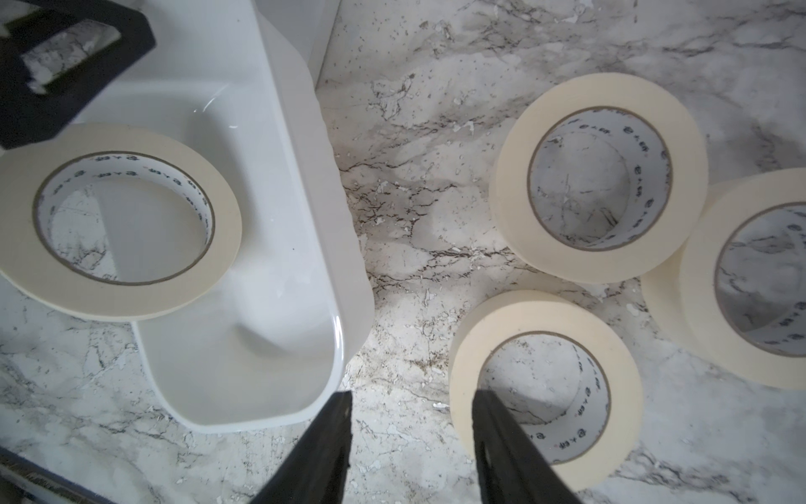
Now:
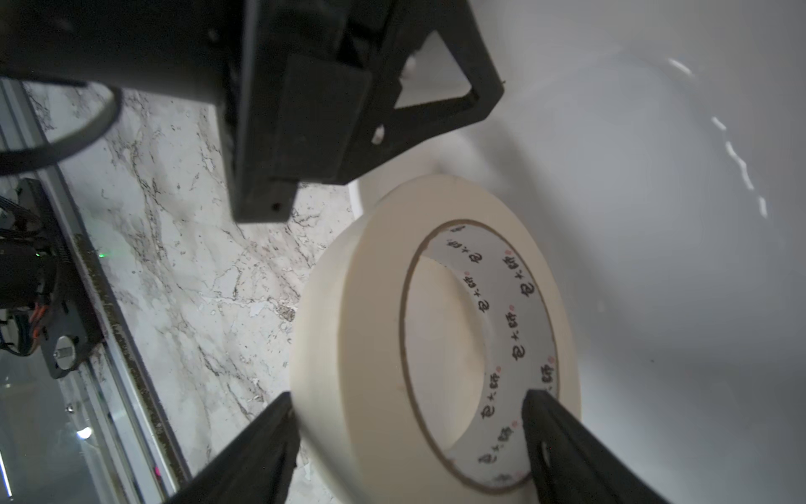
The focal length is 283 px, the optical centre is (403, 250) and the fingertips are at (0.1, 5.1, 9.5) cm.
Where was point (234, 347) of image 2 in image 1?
[123, 401]
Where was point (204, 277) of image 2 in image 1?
[73, 374]
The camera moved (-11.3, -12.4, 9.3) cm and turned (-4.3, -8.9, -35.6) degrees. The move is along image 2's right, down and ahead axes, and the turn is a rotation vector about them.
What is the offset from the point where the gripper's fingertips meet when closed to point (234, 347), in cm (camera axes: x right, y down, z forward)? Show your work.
In image 1: (123, 401)
Lens distortion: small
Without the rotation = (123, 401) rotated by (4.3, 8.9, 35.6) degrees = (177, 209)
Parallax in y = 209 - 347 = -138 px
Pixels from centre = 209 - 250 = -41 px
Depth = (focal length · move down - pixels from centre · move ahead) / parallax = (283 · (-12.4) - (-41) · 9.3) / (-138) = (-3509.2 - (-381.3)) / (-138) = -3127.9 / (-138) = 22.7 cm
Right of the camera ≈ -13.7 cm
Down from the camera ≈ 7.3 cm
Offset = (right, down, depth) - fingertips = (-13.7, 7.3, 22.7) - (0.1, 5.1, 9.5) = (-13.8, 2.2, 13.2) cm
Between the fingers? no
